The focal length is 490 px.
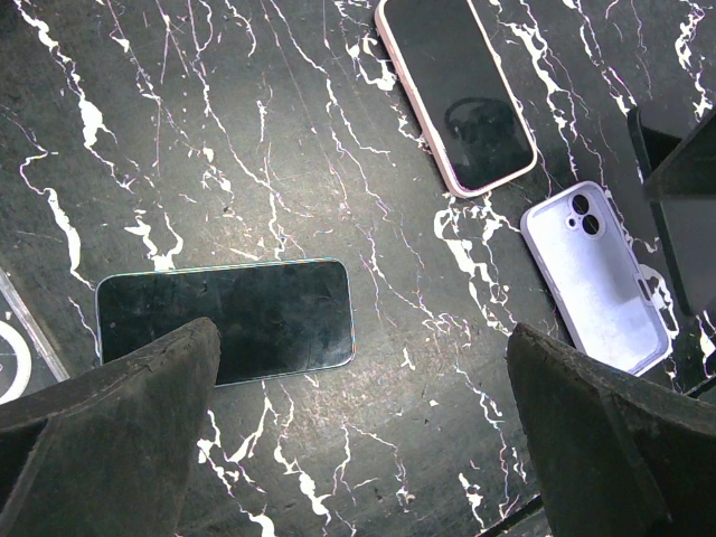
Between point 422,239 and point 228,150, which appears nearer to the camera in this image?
point 228,150

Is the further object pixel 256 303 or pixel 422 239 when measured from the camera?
pixel 422 239

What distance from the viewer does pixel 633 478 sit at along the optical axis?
3.04 inches

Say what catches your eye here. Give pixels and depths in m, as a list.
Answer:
- pink-edged phone (454, 91): 0.340 m

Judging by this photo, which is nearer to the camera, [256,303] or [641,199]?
[256,303]

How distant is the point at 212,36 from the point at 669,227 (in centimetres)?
35.9

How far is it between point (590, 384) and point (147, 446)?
9.1 centimetres

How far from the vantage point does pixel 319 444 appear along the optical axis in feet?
0.996

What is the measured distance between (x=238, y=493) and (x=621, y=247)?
330mm

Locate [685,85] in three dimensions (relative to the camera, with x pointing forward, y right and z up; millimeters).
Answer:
(415, 288, 161)

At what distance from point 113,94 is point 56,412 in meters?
0.268

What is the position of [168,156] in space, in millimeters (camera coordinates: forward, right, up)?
(297, -115, 68)

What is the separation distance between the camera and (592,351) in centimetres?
35.8

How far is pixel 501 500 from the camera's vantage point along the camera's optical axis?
332mm

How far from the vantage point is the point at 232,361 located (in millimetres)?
289

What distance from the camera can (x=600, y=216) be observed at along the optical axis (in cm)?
37.4

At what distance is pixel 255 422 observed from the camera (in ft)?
0.967

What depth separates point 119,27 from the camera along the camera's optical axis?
0.974 ft
